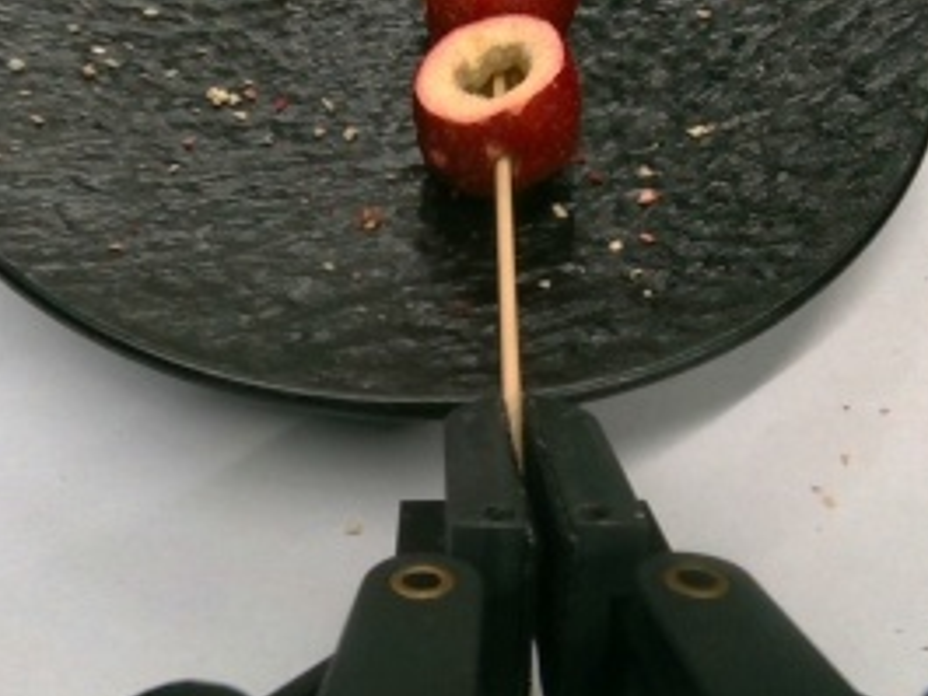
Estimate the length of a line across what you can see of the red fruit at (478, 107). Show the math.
Real span ≈ 2.9 cm
Opposite edges: (418, 119), (580, 89)
Span in the image = √((580 - 418)² + (119 - 89)²) = 165 px
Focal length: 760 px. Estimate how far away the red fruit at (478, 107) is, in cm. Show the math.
Distance from the camera = focal length · real span / span in the image = 760 · 2.9 / 165 = 13.4 cm
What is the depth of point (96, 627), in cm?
12.2
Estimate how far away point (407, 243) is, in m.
0.138
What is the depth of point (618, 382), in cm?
11.8
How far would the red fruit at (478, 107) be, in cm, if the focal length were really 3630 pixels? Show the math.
Distance from the camera = focal length · real span / span in the image = 3630 · 2.9 / 165 = 63.8 cm
